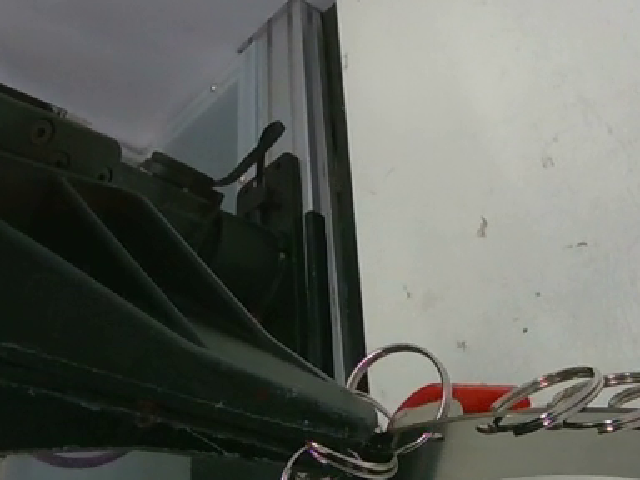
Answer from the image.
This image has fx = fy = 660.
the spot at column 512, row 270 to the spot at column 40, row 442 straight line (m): 0.259
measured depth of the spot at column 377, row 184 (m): 0.428
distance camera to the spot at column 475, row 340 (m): 0.324
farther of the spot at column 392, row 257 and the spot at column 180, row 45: spot at column 180, row 45
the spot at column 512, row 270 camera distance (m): 0.321
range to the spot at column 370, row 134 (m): 0.452
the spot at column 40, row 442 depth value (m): 0.102
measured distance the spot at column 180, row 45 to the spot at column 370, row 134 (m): 0.285
